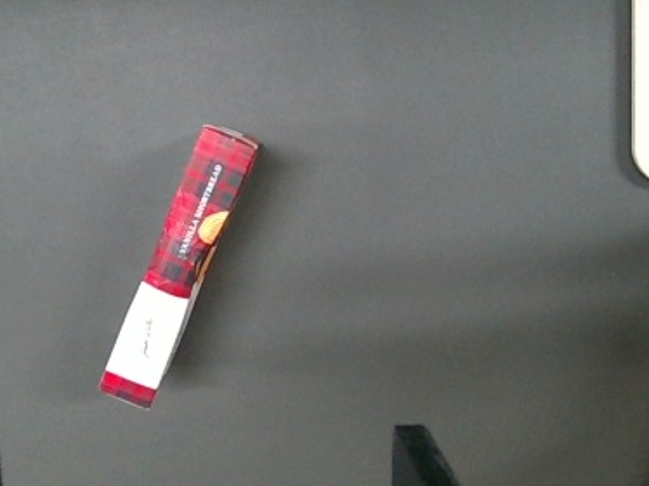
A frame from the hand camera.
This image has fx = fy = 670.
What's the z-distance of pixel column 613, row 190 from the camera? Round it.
59 centimetres
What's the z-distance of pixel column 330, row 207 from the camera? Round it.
56 centimetres
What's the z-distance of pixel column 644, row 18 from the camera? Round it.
56 centimetres
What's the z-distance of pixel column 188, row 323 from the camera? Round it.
57 centimetres
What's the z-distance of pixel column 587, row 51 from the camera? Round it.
56 centimetres
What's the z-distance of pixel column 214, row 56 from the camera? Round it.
53 centimetres
